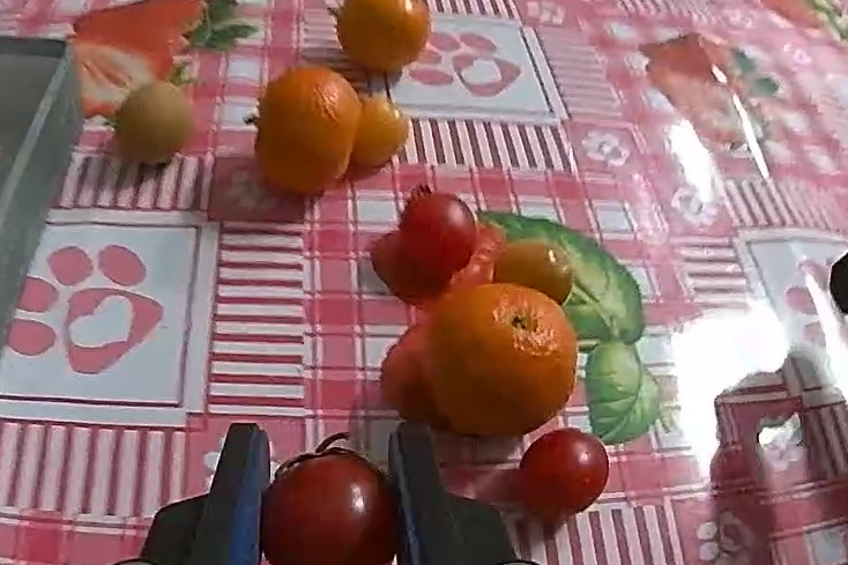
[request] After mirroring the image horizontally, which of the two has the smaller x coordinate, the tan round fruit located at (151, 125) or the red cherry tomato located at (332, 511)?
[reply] the red cherry tomato
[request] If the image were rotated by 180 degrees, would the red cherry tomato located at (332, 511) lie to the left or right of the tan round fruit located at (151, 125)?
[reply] left
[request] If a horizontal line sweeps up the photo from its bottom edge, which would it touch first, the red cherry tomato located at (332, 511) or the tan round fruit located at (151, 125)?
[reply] the red cherry tomato
